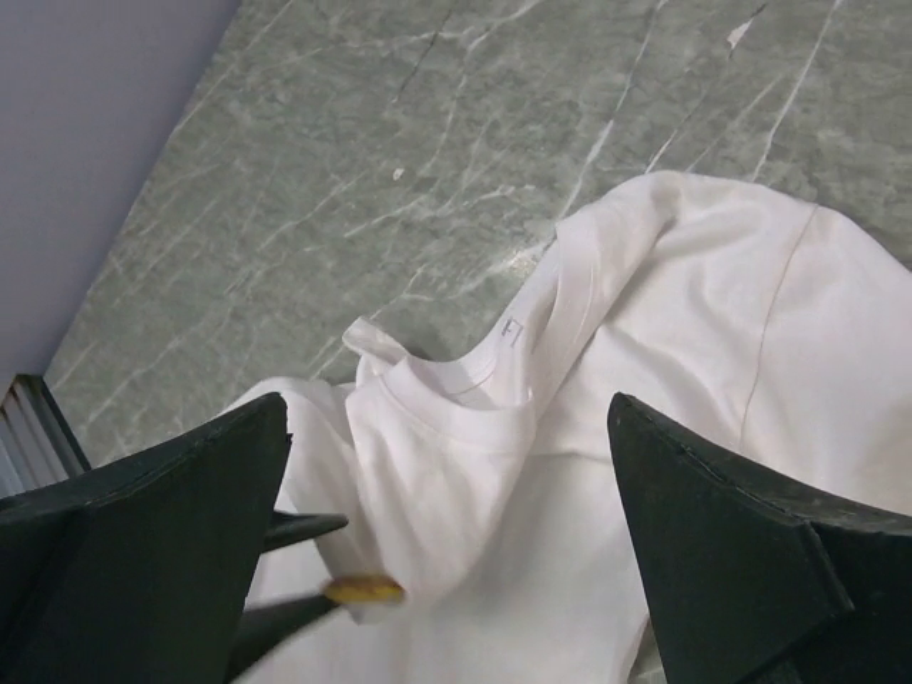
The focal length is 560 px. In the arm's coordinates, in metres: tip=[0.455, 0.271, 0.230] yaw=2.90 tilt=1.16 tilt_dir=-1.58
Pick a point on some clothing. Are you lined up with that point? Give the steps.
Clothing: pixel (730, 302)
Going straight down, the gripper lands at: (630, 442)
Offset right in the image: about 0.061 m
Offset up in the image: about 0.075 m
Image right, in the arm's axes = (cos(yaw), sin(yaw)) = (cos(2.90), sin(2.90)) = (-0.971, 0.239)
Image up, in the arm's axes = (-sin(yaw), cos(yaw)) = (-0.239, -0.971)
Move = offset right * image right + offset up * image up = 0.061 * (-0.971, 0.239) + 0.075 * (-0.239, -0.971) = (-0.077, -0.058) m
New position = tip + move = (0.455, 0.271) + (-0.077, -0.058) = (0.378, 0.213) m
Length of the move = sqrt((-0.077)^2 + (-0.058)^2) = 0.096 m
Lined up (within 0.02 m)? 0.096 >= 0.02, so no
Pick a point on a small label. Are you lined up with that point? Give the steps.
Small label: pixel (510, 331)
Going straight down, the gripper lands at: (630, 442)
Offset right in the image: about -0.063 m
Offset up in the image: about 0.068 m
Image right, in the arm's axes = (cos(yaw), sin(yaw)) = (cos(2.90), sin(2.90)) = (-0.971, 0.239)
Image up, in the arm's axes = (-sin(yaw), cos(yaw)) = (-0.239, -0.971)
Move = offset right * image right + offset up * image up = -0.063 * (-0.971, 0.239) + 0.068 * (-0.239, -0.971) = (0.045, -0.081) m
New position = tip + move = (0.455, 0.271) + (0.045, -0.081) = (0.500, 0.190) m
Length of the move = sqrt(0.045^2 + (-0.081)^2) = 0.093 m
Lined up (within 0.02 m)? 0.093 >= 0.02, so no
